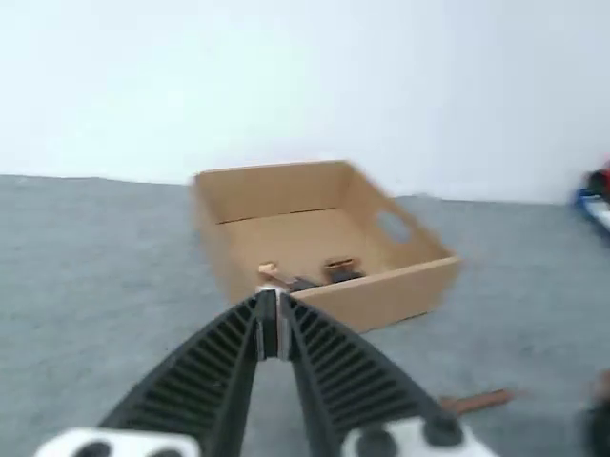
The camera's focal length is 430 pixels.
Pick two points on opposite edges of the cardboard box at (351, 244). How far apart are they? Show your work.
Real size ≈ 21.7 cm
Edge pixels: (208, 256), (436, 238)
Apparent size = sqrt((436 - 208)^2 + (256 - 238)^2) = 229 px
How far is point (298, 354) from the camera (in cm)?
10.5
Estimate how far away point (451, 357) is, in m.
0.374
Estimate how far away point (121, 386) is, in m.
0.299
